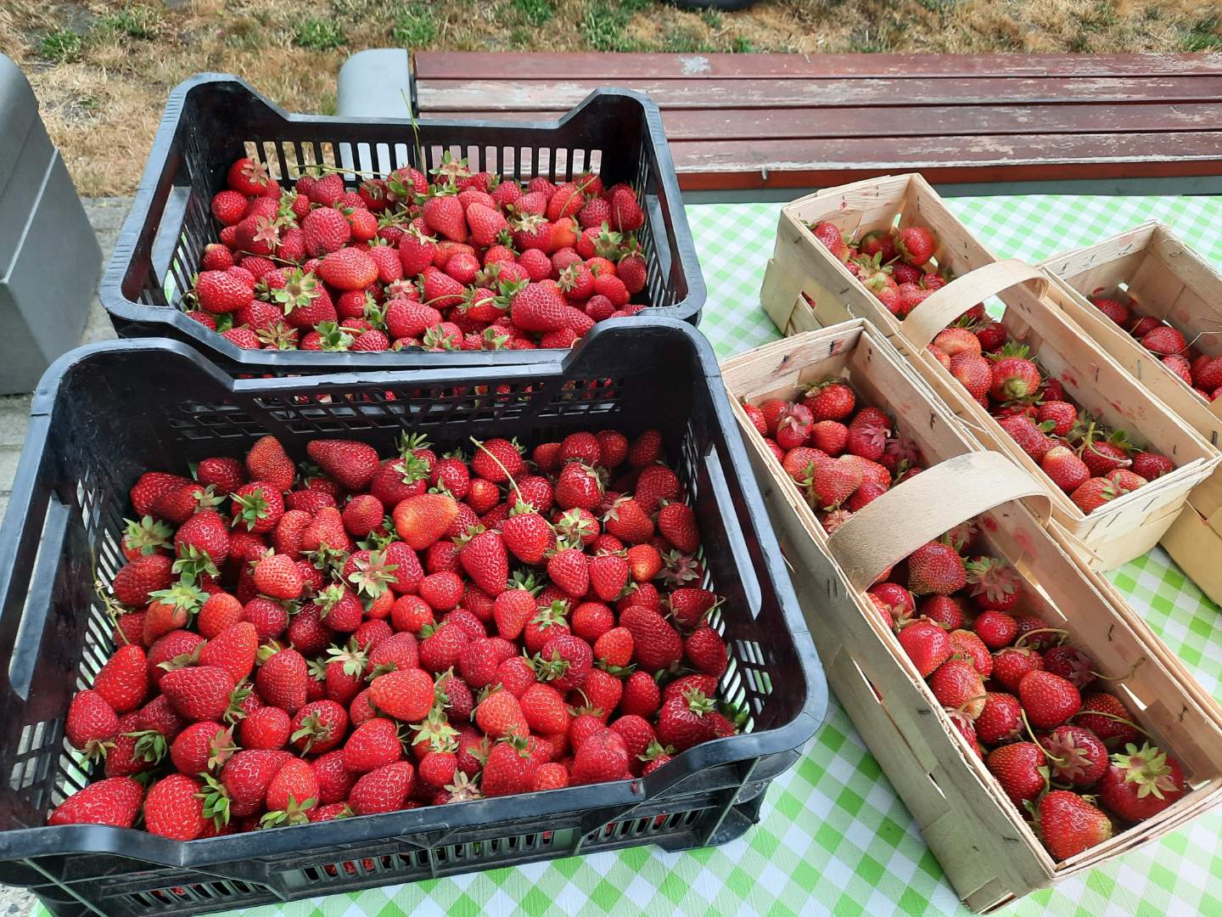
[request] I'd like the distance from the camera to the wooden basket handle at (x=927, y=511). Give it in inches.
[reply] ~22in
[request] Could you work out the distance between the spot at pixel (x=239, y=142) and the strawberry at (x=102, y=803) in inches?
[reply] ~19in
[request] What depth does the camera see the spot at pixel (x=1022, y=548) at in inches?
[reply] ~25in
